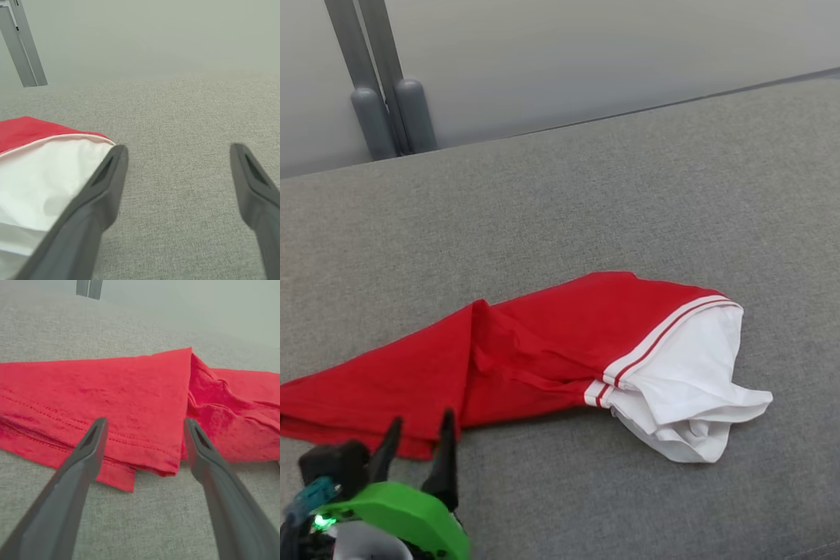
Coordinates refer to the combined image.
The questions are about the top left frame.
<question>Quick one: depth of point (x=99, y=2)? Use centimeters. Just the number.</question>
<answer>70.7</answer>
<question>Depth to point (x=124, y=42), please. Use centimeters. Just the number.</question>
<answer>76.9</answer>
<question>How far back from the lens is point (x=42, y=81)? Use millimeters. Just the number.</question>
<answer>829</answer>
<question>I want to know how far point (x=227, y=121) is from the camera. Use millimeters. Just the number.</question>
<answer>324</answer>
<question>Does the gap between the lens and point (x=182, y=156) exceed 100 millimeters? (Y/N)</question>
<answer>Y</answer>
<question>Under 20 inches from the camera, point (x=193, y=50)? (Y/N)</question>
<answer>N</answer>
